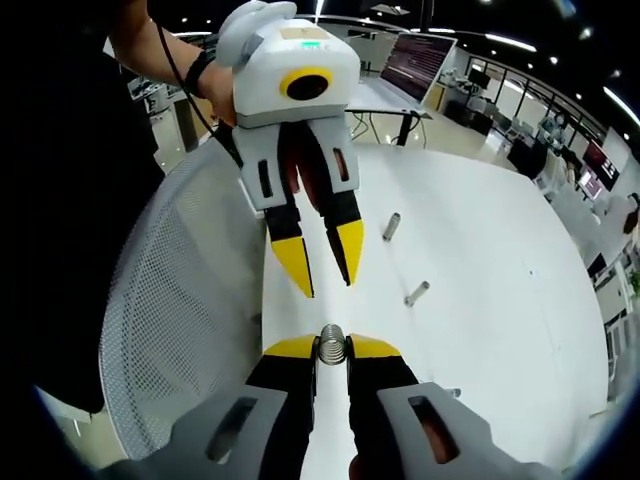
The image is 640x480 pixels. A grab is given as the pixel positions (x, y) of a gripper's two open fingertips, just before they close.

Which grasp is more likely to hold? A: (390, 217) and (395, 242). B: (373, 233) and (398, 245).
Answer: A

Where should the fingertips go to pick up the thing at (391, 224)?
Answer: [[377, 227], [404, 230]]

